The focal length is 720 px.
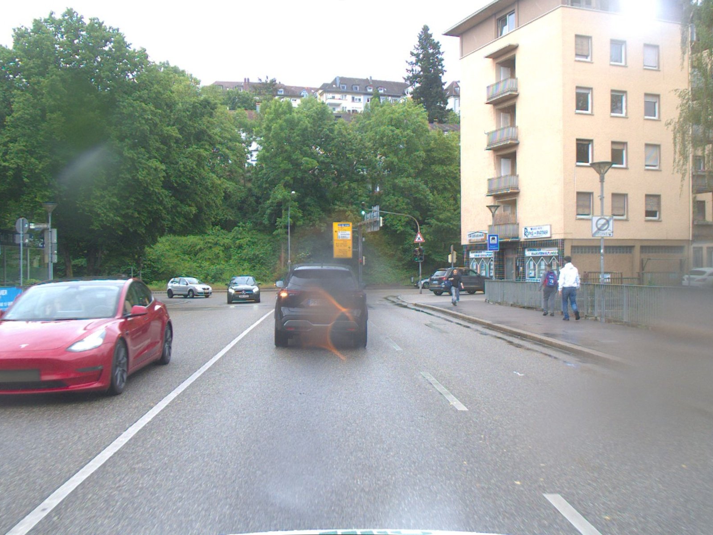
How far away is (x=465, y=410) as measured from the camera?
772cm

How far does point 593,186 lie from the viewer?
135 feet

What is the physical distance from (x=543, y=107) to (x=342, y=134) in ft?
125

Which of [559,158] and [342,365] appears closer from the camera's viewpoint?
[342,365]

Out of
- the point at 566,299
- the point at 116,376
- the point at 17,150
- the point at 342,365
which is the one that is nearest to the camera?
the point at 116,376

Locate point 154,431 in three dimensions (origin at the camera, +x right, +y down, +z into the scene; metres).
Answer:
(-1.86, 1.44, 6.60)

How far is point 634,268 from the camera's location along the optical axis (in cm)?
4305

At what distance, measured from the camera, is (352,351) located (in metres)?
13.2

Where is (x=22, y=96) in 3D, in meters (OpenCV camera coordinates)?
(-16.86, -8.24, 35.86)

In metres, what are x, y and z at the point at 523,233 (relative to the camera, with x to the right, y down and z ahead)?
(10.23, -1.99, 44.42)

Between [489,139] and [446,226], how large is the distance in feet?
103

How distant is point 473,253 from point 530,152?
9.01 meters

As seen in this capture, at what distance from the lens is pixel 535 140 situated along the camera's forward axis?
4312 centimetres

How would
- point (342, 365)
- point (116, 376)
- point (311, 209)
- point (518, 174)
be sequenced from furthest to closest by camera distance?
point (311, 209) > point (518, 174) > point (342, 365) > point (116, 376)

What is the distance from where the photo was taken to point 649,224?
43.2 m

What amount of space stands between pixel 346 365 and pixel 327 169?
68034 millimetres

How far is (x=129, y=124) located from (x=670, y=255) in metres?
32.6

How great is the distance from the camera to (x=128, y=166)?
38.0 meters

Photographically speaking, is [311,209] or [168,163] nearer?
[168,163]

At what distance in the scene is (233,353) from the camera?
1272cm

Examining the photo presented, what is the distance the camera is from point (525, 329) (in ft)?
58.3

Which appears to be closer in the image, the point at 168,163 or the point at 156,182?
the point at 156,182

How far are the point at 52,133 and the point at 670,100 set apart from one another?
1407 inches
